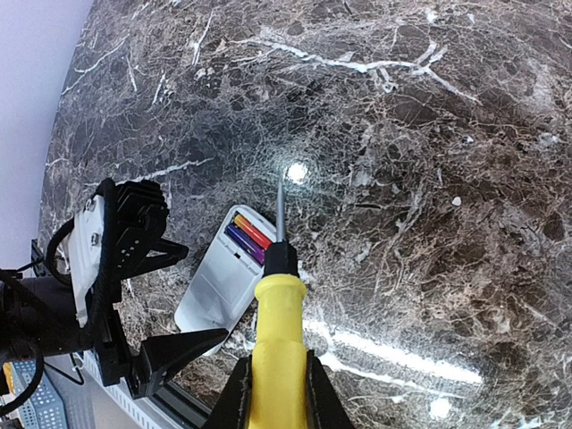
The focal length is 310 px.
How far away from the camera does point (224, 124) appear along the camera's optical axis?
0.869 feet

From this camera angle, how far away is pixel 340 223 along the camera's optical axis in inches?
8.15

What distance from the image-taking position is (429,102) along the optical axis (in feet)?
0.582

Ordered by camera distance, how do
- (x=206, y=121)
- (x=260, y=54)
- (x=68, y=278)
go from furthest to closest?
(x=206, y=121)
(x=260, y=54)
(x=68, y=278)

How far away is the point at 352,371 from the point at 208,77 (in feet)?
0.952

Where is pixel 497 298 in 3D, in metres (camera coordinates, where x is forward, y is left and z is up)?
(0.151, -0.136, -0.052)

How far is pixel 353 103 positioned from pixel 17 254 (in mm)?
784

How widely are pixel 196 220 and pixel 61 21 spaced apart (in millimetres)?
682

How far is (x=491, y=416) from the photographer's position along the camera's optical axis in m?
0.141

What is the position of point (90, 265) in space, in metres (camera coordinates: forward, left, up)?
(0.139, 0.098, -0.027)

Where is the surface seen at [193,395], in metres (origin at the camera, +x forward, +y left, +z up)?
(0.276, 0.089, -0.189)

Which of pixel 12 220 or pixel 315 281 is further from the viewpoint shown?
pixel 12 220

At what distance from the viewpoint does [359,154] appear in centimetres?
20.2

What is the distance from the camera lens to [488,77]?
0.511ft

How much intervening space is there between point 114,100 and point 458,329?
477 millimetres

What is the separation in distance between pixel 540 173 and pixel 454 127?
0.212 feet

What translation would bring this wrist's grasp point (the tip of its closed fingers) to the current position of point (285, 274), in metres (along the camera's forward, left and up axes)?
(0.012, -0.002, 0.031)

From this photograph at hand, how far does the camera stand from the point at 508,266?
0.149m

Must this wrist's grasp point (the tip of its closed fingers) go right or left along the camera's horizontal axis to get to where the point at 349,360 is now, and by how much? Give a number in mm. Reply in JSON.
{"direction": "right", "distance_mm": 51}

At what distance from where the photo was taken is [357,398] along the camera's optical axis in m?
0.192

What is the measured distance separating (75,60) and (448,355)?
2.559 feet

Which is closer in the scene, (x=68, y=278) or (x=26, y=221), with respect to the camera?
(x=68, y=278)

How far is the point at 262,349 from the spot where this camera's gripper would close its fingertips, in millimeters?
15

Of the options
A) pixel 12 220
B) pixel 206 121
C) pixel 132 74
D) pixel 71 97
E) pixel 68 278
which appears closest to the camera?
pixel 68 278

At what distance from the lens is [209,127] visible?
27.4 centimetres

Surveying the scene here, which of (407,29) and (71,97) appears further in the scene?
(71,97)

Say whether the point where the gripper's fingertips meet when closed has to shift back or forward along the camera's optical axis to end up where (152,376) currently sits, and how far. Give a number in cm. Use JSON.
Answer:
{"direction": "forward", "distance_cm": 7.5}
